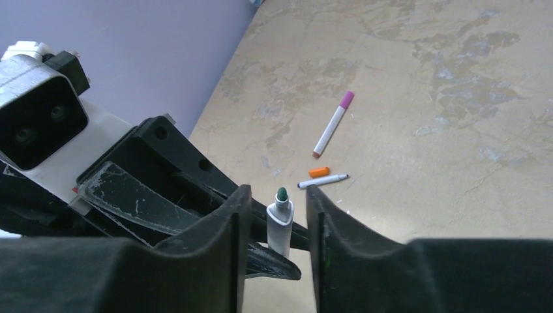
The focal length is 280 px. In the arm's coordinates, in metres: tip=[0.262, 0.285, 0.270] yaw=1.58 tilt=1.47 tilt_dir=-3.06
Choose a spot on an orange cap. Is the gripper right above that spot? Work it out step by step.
Orange cap: pixel (319, 172)
Going straight down, the gripper lands at: (408, 265)
Error right in the picture ≈ -0.096 m
Error up in the picture ≈ 0.149 m
Picture right, in the arm's axes = (cos(yaw), sin(yaw)) = (cos(1.58), sin(1.58)) = (-0.009, 1.000)
Picture up, in the arm's axes = (-sin(yaw), cos(yaw)) = (-1.000, -0.009)
Move = error right * picture right + error up * picture up = -0.096 * (-0.009, 1.000) + 0.149 * (-1.000, -0.009) = (-0.148, -0.097) m
New position = tip + move = (0.262, 0.285) + (-0.148, -0.097) = (0.114, 0.188) m
Length of the move = sqrt((-0.148)^2 + (-0.097)^2) = 0.177 m
Lined up (within 0.02 m)? 0.177 >= 0.02, so no
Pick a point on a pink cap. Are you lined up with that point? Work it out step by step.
Pink cap: pixel (348, 97)
Going straight down, the gripper lands at: (408, 265)
Error right in the picture ≈ -0.029 m
Error up in the picture ≈ 0.266 m
Picture right, in the arm's axes = (cos(yaw), sin(yaw)) = (cos(1.58), sin(1.58)) = (-0.009, 1.000)
Picture up, in the arm's axes = (-sin(yaw), cos(yaw)) = (-1.000, -0.009)
Move = error right * picture right + error up * picture up = -0.029 * (-0.009, 1.000) + 0.266 * (-1.000, -0.009) = (-0.266, -0.031) m
New position = tip + move = (0.262, 0.285) + (-0.266, -0.031) = (-0.004, 0.254) m
Length of the move = sqrt((-0.266)^2 + (-0.031)^2) = 0.268 m
Lined up (within 0.02 m)? 0.268 >= 0.02, so no
